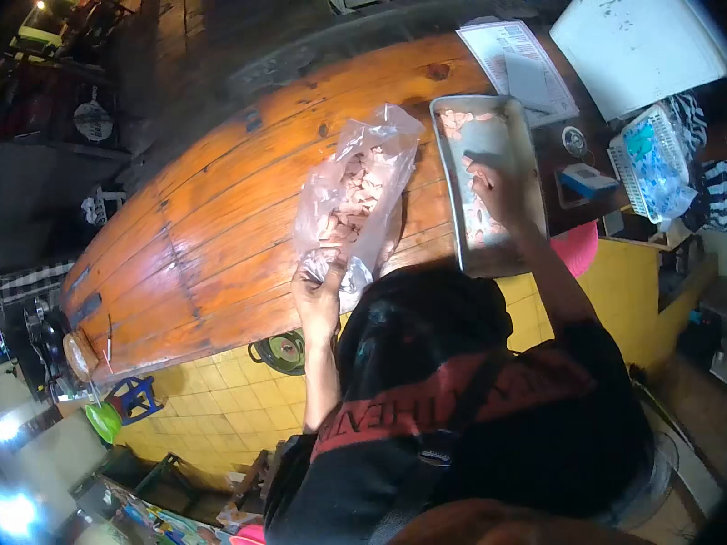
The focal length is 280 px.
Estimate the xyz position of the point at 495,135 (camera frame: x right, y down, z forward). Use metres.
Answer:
(0.286, -0.295, 0.503)

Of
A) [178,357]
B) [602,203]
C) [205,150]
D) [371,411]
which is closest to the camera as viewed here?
[371,411]

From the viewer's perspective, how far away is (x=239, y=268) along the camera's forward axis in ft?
2.071

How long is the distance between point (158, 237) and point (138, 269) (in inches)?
6.02

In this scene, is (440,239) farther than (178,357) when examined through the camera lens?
No

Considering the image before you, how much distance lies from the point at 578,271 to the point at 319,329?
1124 mm

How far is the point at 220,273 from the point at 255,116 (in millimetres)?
396

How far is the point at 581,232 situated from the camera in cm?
87.3

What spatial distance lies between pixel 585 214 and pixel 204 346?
3.448ft

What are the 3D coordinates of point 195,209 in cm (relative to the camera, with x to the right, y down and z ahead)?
(-42.6, -16.3, 61.1)

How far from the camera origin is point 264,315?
638 mm

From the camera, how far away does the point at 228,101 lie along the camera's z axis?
150.2cm

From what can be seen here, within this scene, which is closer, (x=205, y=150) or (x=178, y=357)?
(x=205, y=150)

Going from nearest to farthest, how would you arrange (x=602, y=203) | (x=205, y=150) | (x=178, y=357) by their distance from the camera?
1. (x=602, y=203)
2. (x=205, y=150)
3. (x=178, y=357)

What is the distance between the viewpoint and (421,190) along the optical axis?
557 mm

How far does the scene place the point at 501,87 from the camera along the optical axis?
1.565ft

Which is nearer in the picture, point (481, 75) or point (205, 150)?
point (481, 75)

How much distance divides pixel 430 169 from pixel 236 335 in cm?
61.3

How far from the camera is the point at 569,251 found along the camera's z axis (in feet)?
2.974

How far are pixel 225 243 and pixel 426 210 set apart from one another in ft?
1.548

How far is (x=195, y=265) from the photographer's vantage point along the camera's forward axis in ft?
2.100

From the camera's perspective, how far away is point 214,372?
158.1 cm

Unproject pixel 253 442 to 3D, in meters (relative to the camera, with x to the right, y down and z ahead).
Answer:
(-0.776, 1.214, 1.616)
